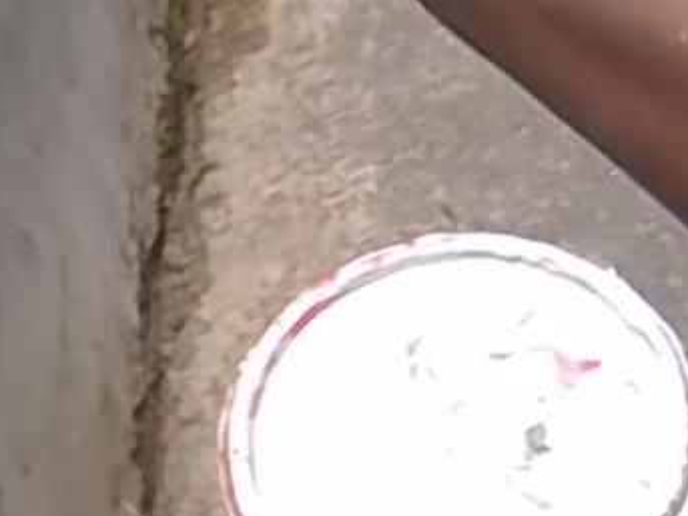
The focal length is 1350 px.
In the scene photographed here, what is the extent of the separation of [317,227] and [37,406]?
338 mm

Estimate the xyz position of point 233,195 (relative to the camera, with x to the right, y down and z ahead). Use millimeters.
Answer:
(-78, -46, 1036)

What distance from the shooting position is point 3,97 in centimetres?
74.4

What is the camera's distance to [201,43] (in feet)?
3.689

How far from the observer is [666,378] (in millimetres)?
871

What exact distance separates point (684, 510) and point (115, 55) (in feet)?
1.624

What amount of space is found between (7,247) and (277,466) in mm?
248

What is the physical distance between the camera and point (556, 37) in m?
0.297

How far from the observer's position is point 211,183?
1047mm

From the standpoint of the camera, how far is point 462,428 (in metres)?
0.864

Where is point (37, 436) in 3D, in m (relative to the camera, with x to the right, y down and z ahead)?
(-0.150, 0.090, 0.711)

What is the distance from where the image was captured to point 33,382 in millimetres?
710

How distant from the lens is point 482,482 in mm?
837

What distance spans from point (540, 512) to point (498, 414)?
0.078 meters

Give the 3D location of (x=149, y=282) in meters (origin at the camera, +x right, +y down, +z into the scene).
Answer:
(-0.127, 0.017, 0.946)

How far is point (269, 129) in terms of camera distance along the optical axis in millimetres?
1078

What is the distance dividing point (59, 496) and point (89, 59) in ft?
1.031
